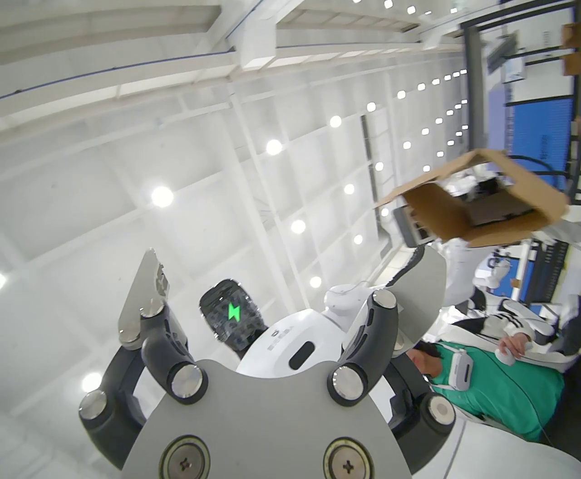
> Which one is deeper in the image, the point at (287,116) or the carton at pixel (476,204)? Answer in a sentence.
The point at (287,116), it's more distant.
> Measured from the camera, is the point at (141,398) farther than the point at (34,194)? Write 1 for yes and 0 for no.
1
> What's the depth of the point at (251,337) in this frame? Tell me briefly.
Maybe 2.1 feet.
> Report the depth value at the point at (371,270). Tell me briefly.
17.6 feet or so.
